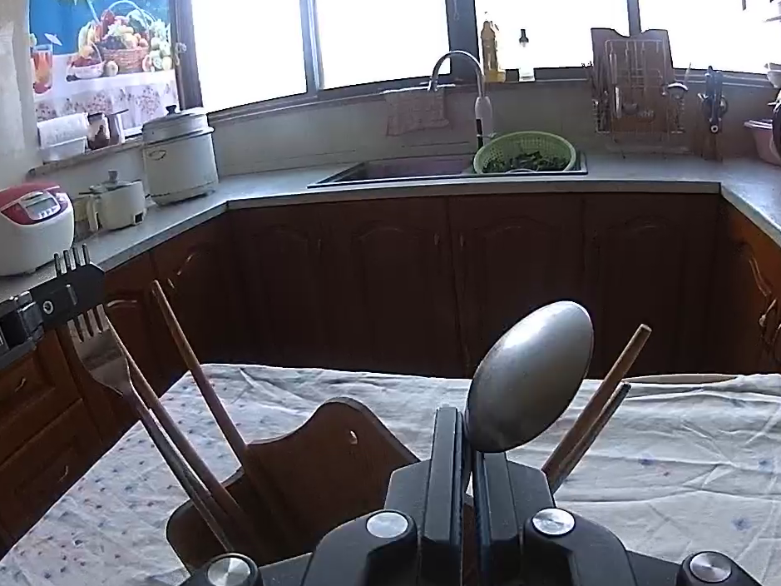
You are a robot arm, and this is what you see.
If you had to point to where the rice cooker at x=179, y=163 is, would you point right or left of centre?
Left
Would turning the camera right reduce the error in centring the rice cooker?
No
